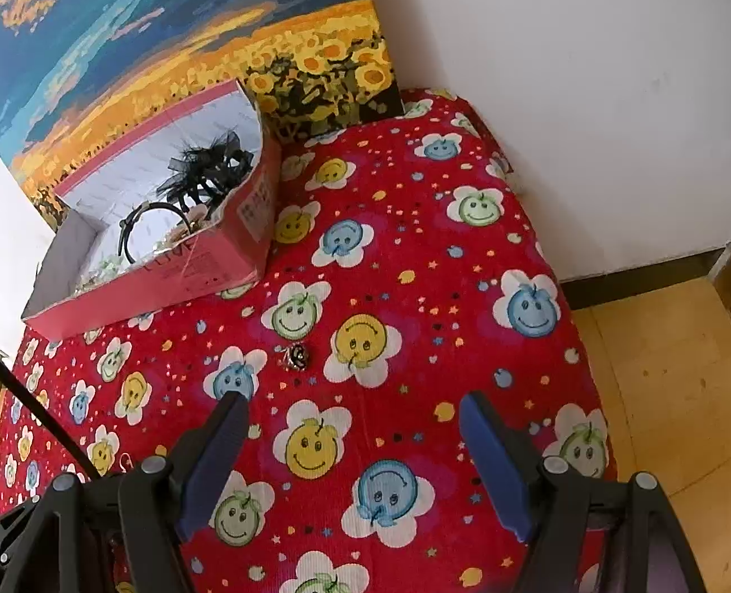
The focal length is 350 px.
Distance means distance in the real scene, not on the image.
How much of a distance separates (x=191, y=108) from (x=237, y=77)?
0.05 metres

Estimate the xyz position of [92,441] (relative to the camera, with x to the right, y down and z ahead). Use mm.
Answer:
(-196, 103, 175)

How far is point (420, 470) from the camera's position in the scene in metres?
0.13

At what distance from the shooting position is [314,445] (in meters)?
0.15

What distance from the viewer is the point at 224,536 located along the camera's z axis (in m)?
0.13

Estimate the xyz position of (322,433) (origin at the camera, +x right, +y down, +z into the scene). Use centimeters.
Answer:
(-1.9, 6.3, 14.9)

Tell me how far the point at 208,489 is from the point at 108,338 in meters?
0.23

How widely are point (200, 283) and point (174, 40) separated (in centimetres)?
22.7

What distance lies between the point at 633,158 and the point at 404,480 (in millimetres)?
520

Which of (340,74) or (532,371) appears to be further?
(340,74)

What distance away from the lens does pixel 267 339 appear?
184 millimetres

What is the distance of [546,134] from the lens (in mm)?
345

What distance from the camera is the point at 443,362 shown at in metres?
0.15

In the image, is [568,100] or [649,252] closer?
[568,100]

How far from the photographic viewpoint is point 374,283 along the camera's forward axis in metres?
0.19

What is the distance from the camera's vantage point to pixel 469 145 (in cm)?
23.9

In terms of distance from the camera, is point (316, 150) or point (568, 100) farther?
point (568, 100)

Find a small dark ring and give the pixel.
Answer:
(296, 356)
